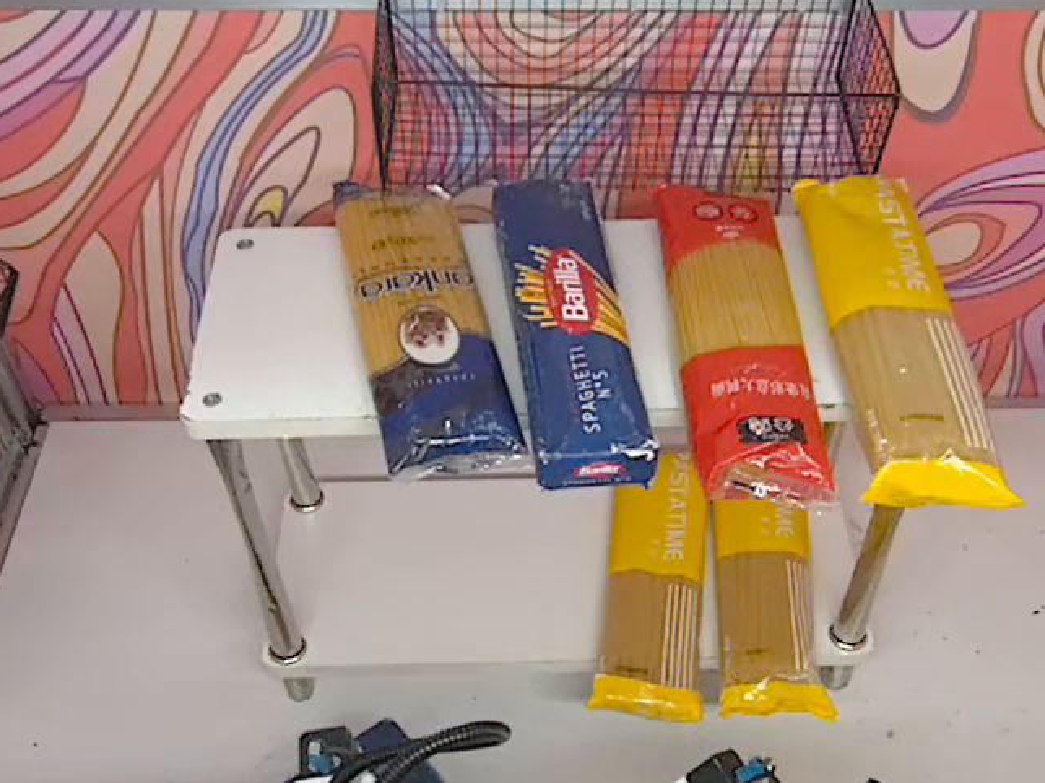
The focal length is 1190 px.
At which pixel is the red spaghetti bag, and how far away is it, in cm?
(745, 337), 75.6 cm
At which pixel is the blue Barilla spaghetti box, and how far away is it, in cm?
(589, 411), 69.7 cm
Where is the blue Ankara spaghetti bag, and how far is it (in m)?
(442, 390), 0.727 m
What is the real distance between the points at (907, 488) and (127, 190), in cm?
75.6
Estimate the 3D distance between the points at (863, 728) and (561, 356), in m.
0.465
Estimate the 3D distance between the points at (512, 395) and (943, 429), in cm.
25.9
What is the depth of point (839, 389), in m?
0.759
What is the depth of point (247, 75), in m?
1.000
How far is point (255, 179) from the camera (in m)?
1.075
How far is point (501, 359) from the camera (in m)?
0.768
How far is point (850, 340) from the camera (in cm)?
76.5
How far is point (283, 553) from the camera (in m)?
1.049
